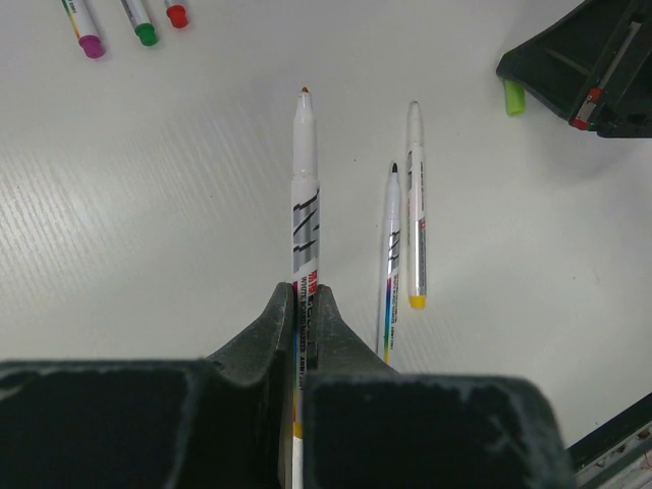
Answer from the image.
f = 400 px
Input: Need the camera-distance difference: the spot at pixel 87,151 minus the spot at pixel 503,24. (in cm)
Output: about -6.1 centimetres
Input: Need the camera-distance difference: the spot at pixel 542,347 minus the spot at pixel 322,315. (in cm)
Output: about 16.0 centimetres
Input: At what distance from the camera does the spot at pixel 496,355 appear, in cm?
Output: about 26.1 centimetres
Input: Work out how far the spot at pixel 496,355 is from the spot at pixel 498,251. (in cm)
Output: about 6.9 centimetres
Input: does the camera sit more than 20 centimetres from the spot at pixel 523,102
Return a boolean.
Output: true
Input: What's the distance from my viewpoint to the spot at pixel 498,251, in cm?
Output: about 26.4 centimetres
